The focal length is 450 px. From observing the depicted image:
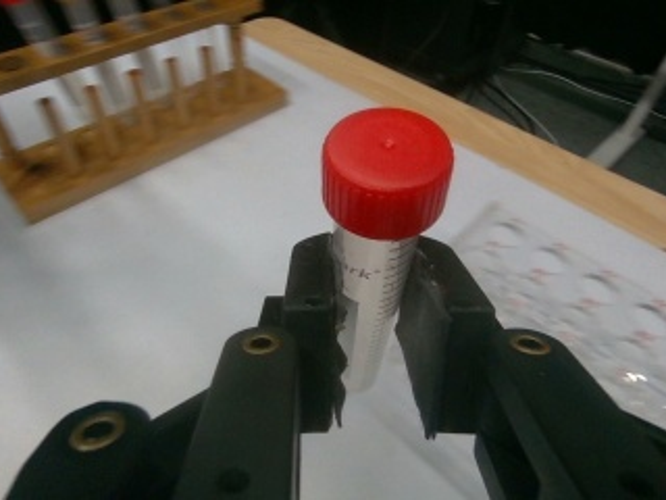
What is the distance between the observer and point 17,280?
279 millimetres

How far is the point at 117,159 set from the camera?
0.338 metres

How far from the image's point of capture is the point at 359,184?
6.0cm

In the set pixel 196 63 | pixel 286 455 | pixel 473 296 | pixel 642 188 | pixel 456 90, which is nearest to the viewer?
pixel 286 455

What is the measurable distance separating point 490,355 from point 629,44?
7.272ft

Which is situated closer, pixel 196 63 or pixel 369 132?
pixel 369 132

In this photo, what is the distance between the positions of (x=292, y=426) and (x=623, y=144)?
1.721m

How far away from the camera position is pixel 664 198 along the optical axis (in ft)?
1.297

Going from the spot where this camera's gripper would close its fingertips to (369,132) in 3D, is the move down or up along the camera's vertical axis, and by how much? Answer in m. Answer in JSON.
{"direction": "up", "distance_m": 0.023}

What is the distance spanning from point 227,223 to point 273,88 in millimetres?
164

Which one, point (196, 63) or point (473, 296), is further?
point (196, 63)

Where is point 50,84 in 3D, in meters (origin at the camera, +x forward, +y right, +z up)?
(0.429, -0.273, 0.160)

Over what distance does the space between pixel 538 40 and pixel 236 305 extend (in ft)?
7.101

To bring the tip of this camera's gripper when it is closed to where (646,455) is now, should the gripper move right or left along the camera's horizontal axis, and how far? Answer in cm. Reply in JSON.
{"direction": "right", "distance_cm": 2.7}

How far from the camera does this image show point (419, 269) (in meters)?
0.085

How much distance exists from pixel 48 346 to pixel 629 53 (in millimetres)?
2211

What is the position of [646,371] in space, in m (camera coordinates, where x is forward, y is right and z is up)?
(0.183, 0.125, -0.049)

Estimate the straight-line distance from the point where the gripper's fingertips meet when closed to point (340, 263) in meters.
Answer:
0.031

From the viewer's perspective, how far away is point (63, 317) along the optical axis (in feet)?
0.863

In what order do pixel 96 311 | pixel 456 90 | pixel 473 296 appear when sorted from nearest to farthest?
pixel 473 296
pixel 96 311
pixel 456 90

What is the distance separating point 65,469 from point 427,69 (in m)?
1.754

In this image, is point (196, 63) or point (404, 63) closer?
point (196, 63)

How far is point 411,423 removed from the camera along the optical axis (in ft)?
0.768

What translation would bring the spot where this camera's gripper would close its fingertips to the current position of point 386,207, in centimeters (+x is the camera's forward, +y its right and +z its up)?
(-5.1, 0.1, 1.2)

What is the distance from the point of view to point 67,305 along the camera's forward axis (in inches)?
10.59

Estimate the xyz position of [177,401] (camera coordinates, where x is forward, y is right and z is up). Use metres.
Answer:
(0.234, -0.081, -0.079)

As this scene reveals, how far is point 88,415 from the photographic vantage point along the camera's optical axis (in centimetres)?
5.8
